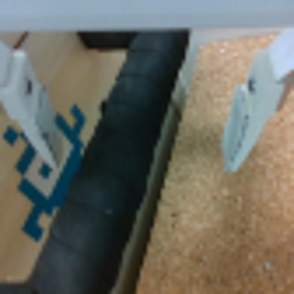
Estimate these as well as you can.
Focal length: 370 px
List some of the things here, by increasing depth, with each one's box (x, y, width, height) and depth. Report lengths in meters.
- black foam tube: [32, 32, 157, 262]; 0.134 m
- wooden board: [0, 32, 126, 252]; 0.247 m
- cork board: [136, 35, 158, 259]; 0.291 m

